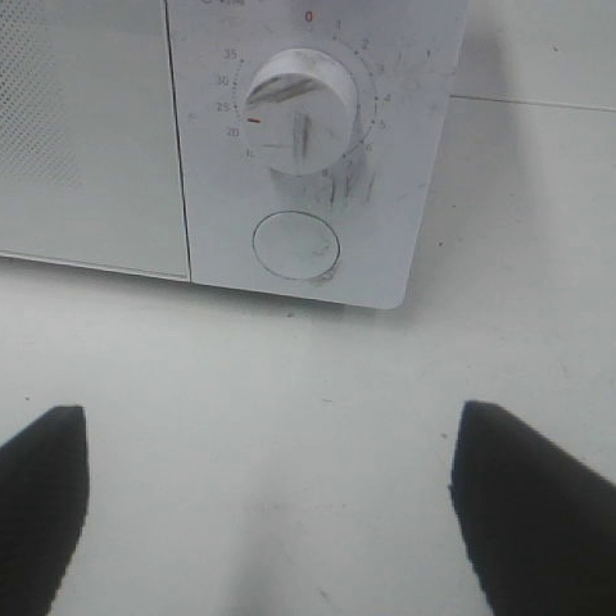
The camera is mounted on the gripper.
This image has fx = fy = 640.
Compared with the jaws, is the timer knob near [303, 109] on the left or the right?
Confirmed: right.
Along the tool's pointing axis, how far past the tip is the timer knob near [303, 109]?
106mm ahead.
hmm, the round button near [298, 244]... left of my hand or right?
For the round button near [298, 244], it's right.
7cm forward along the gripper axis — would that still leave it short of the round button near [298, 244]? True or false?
true
